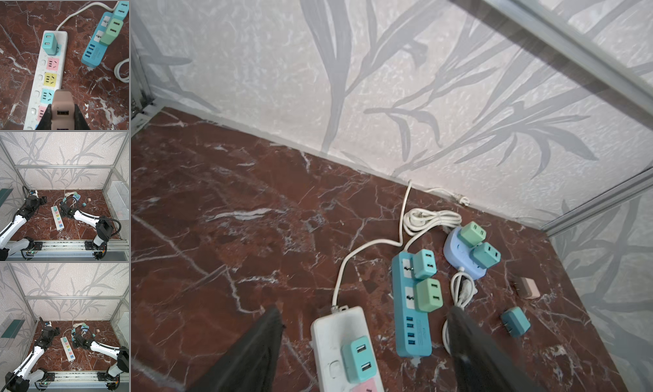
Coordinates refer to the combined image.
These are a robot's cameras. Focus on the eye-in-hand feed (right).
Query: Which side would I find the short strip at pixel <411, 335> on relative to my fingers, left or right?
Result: Right.
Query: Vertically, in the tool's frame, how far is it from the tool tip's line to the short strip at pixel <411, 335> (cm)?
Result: 26.4 centimetres down.
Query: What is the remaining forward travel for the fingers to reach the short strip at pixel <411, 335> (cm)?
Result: 16.2 centimetres.
